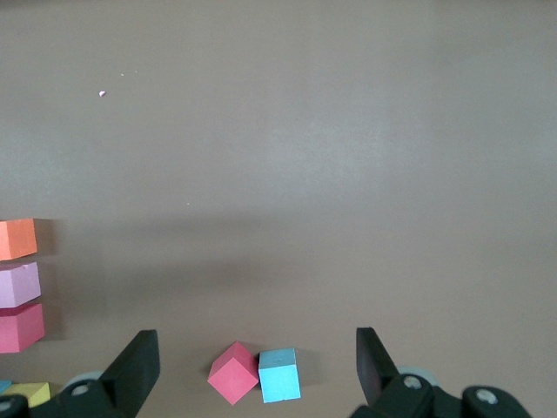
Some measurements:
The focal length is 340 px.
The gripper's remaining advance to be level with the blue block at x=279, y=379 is 35.5 centimetres.
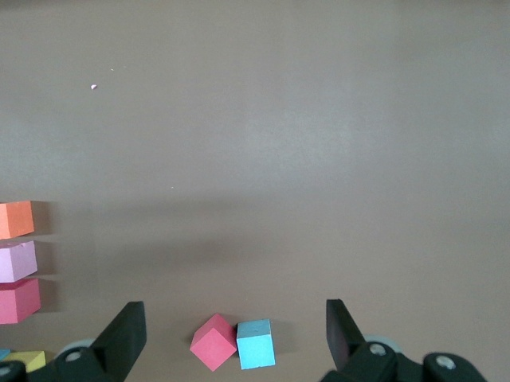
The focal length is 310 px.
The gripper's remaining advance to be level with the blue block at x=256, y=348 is 35.4 centimetres.
